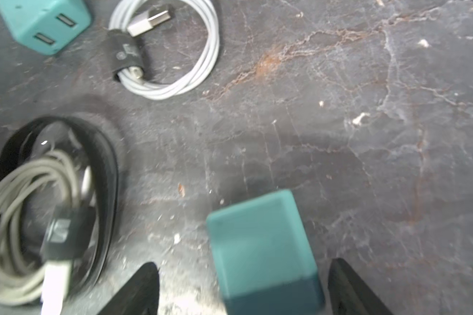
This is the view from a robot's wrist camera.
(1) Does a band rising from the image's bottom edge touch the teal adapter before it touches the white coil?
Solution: yes
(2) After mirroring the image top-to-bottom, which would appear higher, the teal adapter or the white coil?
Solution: the teal adapter
